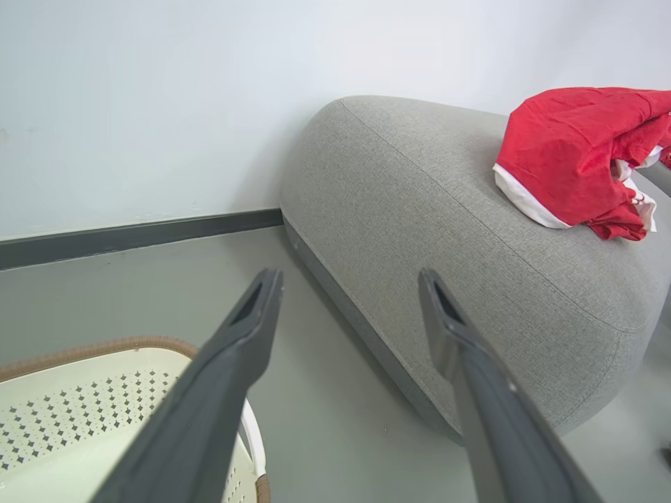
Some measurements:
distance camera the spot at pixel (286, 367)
519 mm.
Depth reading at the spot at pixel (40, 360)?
273 mm.
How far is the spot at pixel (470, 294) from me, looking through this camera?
371 mm.
